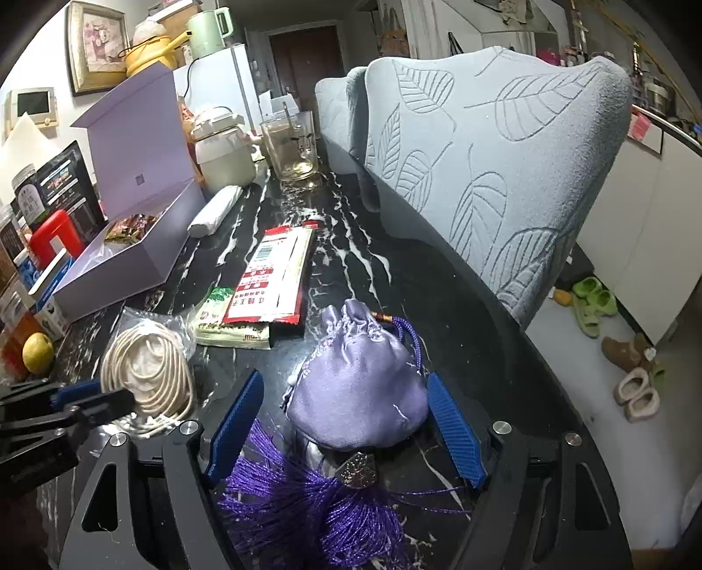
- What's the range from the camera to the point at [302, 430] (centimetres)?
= 10.4
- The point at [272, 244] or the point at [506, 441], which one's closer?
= point at [506, 441]
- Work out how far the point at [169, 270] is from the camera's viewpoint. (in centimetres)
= 27.1
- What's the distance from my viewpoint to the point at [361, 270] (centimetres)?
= 21.7
